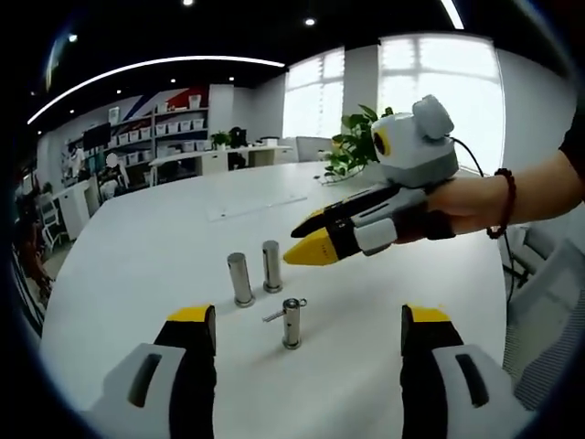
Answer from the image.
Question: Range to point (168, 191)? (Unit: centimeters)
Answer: 63.6 centimeters

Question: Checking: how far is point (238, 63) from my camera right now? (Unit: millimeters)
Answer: 3464 millimeters

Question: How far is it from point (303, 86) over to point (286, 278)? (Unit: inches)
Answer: 171.5 inches

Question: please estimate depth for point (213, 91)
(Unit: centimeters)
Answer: 392.4 centimeters

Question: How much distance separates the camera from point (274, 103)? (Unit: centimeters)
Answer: 422.2 centimeters

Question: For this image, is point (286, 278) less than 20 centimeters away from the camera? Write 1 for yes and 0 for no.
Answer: 0

